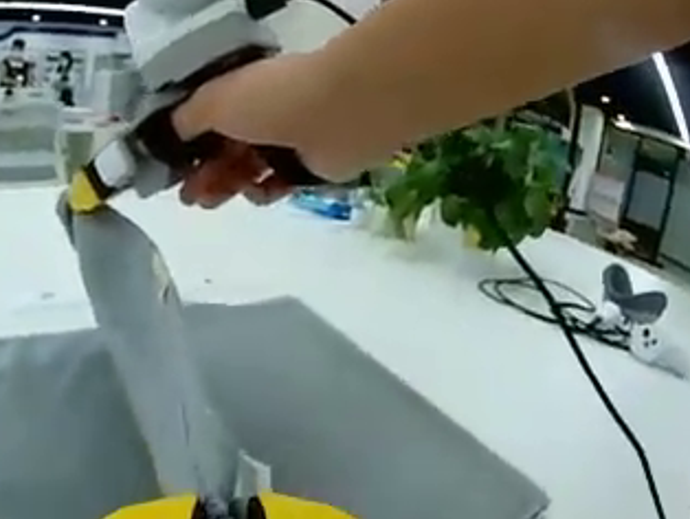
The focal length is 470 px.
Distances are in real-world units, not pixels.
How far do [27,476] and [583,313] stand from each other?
0.886 metres

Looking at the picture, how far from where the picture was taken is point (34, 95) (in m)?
2.444

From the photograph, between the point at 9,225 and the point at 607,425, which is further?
the point at 9,225

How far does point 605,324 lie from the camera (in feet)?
2.342

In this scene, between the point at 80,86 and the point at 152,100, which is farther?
the point at 80,86

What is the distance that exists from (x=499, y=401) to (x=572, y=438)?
0.289 feet

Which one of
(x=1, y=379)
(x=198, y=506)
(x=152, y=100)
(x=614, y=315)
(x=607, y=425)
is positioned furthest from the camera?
(x=614, y=315)

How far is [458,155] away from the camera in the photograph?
2.712ft

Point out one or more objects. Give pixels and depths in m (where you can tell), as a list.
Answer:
- black cable (592, 377)
- grey towel (350, 434): 0.341 m
- potted plant (471, 181): 0.819 m

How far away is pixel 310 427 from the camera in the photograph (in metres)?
0.338

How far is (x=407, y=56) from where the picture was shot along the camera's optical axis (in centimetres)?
15.9

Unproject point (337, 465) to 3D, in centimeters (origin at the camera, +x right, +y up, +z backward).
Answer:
(-0.1, -14.2, -30.4)

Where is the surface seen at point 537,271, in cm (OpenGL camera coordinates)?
(46.0, -2.3, -104.0)

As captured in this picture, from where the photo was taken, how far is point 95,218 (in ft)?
0.893

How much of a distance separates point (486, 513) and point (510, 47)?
0.940ft

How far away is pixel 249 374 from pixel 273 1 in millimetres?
295

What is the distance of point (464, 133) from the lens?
83.1 cm

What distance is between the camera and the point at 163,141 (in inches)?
9.63
